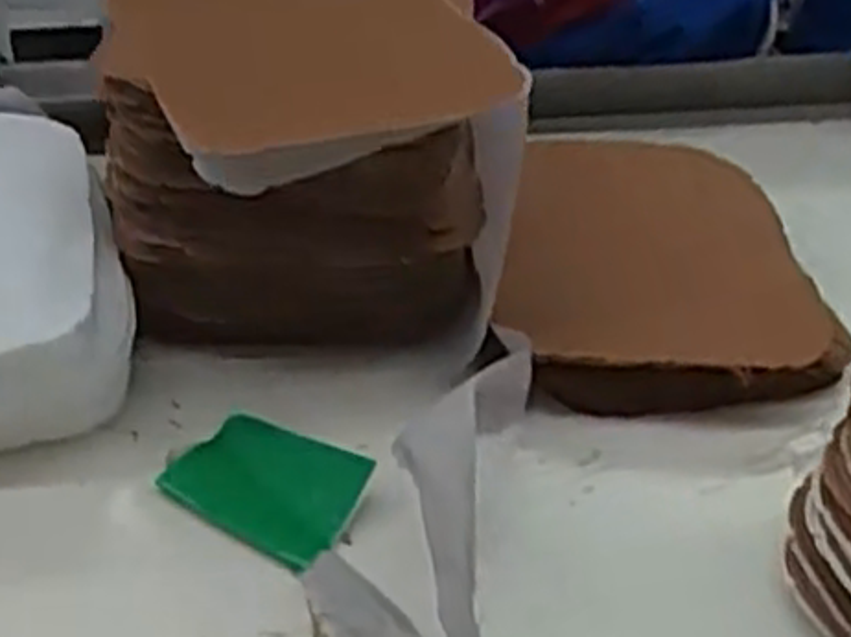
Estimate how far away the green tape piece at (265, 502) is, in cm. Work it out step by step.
Edge pixels: (173, 458), (331, 548)
True span ≈ 5.7 cm
Apparent span = √((331 − 173)² + (548 − 458)²) = 182 px
Focal length ≈ 1280 px
Depth = focal length × true span ÷ apparent span = 1280 × 5.7 ÷ 182 = 40.1 cm
